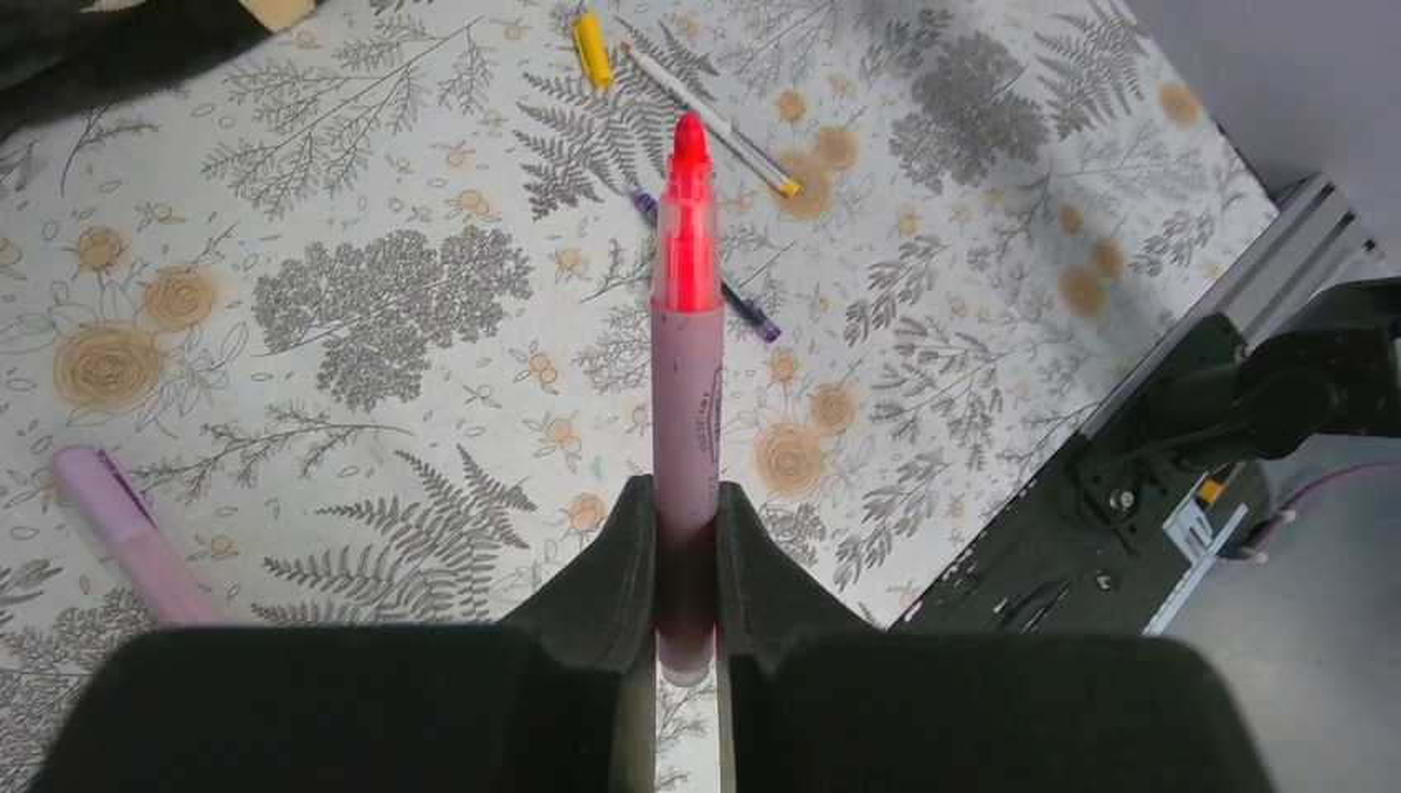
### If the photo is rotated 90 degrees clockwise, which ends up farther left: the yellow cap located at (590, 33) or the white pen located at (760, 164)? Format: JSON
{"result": "the white pen"}

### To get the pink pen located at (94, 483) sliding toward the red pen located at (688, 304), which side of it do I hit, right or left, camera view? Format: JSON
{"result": "left"}

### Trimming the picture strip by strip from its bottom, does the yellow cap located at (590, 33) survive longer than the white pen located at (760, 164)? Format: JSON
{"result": "yes"}

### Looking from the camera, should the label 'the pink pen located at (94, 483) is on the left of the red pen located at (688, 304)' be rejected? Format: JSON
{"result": "no"}

